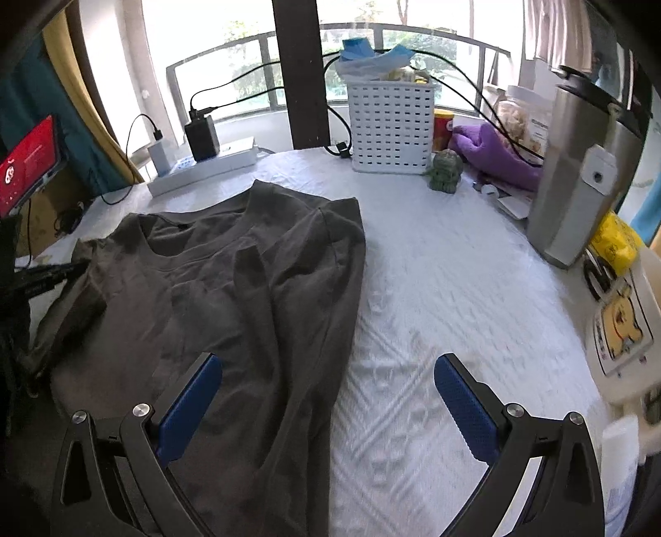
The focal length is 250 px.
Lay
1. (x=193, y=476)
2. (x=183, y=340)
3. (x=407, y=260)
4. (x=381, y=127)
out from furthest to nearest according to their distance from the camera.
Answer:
(x=381, y=127), (x=407, y=260), (x=183, y=340), (x=193, y=476)

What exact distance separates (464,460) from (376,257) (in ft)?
0.512

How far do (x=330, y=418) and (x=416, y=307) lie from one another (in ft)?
0.294

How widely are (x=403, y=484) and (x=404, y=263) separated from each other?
152mm

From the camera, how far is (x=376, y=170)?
0.921 feet

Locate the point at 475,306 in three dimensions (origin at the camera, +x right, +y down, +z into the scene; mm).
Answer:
(103, 17, 155)

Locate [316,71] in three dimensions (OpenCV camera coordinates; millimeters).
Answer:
(-18, -325, 292)

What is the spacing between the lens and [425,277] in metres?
0.177

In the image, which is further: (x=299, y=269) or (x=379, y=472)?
(x=299, y=269)

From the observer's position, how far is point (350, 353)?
148mm

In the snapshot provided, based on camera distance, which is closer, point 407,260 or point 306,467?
point 306,467

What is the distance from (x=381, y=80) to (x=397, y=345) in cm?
24.8

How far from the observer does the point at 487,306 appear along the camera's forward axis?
6.06 inches

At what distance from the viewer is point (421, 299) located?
166 millimetres

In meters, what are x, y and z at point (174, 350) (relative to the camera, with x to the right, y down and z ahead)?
(-0.107, 0.048, 0.150)

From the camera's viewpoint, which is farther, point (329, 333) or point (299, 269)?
point (299, 269)

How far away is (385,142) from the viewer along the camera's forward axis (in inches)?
9.90

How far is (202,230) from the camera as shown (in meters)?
0.230

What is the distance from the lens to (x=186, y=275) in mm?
197

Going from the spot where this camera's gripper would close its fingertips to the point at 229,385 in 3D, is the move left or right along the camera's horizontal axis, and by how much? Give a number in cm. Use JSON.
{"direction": "left", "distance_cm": 6.0}

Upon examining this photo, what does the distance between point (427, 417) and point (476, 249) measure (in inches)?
5.62

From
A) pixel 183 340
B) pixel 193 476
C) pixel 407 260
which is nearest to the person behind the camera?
pixel 193 476

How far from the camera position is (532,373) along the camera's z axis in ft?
0.383

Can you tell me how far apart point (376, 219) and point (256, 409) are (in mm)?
182

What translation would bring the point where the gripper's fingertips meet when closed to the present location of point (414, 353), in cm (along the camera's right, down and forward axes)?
(5.1, 0.6, 1.3)

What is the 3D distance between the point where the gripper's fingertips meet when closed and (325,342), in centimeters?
0.8

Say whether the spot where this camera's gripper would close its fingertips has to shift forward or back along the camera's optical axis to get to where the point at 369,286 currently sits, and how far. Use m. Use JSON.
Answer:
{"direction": "forward", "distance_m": 0.049}
